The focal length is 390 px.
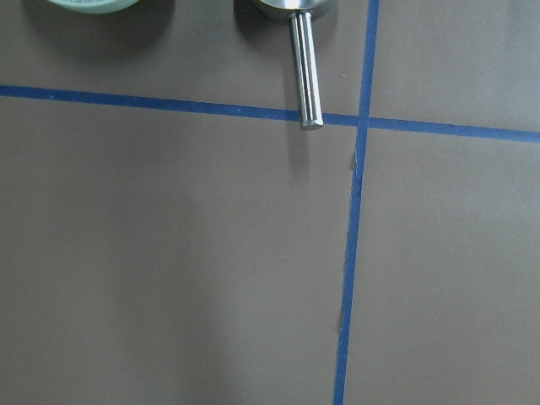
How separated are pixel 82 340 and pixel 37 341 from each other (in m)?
0.041

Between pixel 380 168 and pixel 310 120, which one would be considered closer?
pixel 310 120

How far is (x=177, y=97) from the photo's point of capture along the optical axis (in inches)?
14.11

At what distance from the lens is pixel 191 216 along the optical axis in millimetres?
364

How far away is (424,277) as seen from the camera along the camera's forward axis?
38.0 centimetres

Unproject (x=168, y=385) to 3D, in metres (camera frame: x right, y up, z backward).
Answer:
(-0.097, -0.174, -0.369)

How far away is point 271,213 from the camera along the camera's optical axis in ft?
1.208

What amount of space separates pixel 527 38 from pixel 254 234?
32.5 cm

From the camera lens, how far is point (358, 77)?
14.48 inches

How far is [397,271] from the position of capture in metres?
0.378

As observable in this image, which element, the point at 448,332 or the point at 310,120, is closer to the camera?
the point at 310,120

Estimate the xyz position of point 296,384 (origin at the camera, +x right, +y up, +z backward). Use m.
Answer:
(0.025, -0.177, -0.377)

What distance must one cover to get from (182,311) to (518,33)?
0.418 meters

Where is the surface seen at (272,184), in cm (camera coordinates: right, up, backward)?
(0.1, 1.6, -36.7)

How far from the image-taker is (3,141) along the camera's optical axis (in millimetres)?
350

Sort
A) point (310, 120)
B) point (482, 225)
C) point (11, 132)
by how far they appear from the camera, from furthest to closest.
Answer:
point (482, 225)
point (11, 132)
point (310, 120)

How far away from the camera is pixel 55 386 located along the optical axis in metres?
0.362

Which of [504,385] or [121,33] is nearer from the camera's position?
[121,33]

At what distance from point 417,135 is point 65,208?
336mm

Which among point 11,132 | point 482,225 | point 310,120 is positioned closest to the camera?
point 310,120

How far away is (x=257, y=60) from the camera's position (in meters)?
0.362

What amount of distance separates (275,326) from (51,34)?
33.7 centimetres

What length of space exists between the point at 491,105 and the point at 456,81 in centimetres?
4.2
